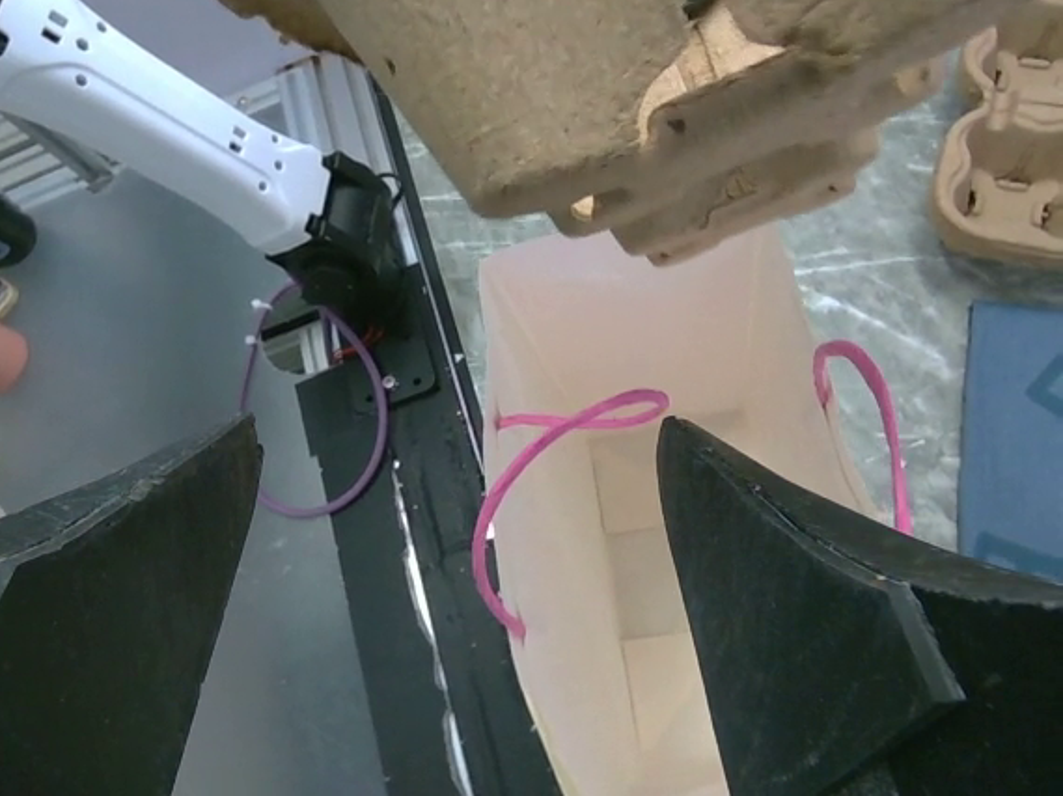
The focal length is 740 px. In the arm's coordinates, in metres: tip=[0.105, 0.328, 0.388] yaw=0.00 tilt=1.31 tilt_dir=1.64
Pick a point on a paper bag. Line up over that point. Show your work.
Paper bag: pixel (588, 321)
Spot straight below the gripper: (620, 604)
Error right in the image ~ 0.013 m, after correcting for the viewing angle (in raw pixels, the point is left of the landing spot)
Error up in the image ~ 0.097 m
Image right, in the arm's axes = (cos(yaw), sin(yaw)) = (cos(0.00), sin(0.00)) = (1.000, 0.000)
Image up, in the arm's axes = (-sin(yaw), cos(yaw)) = (0.000, 1.000)
Move = error right * image right + error up * image up = 0.013 * (1.000, 0.000) + 0.097 * (0.000, 1.000) = (0.013, 0.097) m
Target = tip + move = (0.105, 0.328) + (0.013, 0.097) = (0.118, 0.425) m
Distance to move = sqrt(0.013**2 + 0.097**2) = 0.098 m
Already lined up (within 0.02 m)? 0.098 >= 0.02, so no
